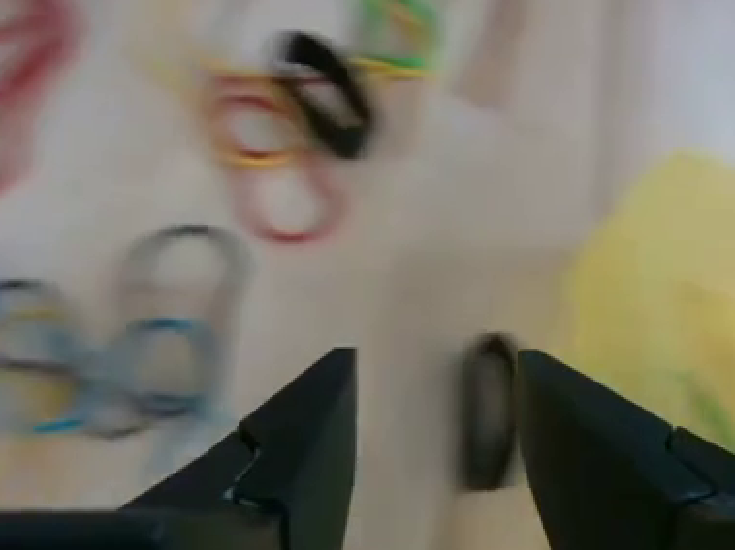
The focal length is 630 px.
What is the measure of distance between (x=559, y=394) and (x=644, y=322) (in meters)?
0.21

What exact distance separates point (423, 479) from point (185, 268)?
11.2cm

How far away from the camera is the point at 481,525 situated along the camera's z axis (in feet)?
0.72

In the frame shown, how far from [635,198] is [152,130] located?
0.616ft

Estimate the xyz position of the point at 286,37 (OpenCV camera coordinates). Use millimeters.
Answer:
(-36, -105, 281)

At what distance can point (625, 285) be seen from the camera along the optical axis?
28.1 cm

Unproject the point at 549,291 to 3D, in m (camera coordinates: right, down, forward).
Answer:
(0.079, 0.007, 0.270)

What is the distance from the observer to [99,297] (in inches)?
8.36

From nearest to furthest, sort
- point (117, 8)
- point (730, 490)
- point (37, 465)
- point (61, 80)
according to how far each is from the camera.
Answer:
point (730, 490), point (37, 465), point (61, 80), point (117, 8)

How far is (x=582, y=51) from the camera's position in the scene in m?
0.34

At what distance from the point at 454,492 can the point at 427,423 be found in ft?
0.09

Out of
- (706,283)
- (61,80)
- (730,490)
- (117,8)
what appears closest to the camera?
(730,490)

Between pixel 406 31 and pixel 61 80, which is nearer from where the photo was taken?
pixel 61 80

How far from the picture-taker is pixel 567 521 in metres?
0.08

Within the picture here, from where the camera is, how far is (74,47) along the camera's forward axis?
246 mm

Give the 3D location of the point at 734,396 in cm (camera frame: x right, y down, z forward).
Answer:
(16.5, 5.5, 27.7)

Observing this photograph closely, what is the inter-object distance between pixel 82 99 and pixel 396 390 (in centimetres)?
15.9

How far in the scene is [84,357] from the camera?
0.668ft

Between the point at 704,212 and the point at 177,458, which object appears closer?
the point at 177,458

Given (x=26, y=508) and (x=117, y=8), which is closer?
(x=26, y=508)

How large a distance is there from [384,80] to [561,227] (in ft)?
0.34

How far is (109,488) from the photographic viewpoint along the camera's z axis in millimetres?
191

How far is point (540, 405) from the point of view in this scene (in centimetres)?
9.3
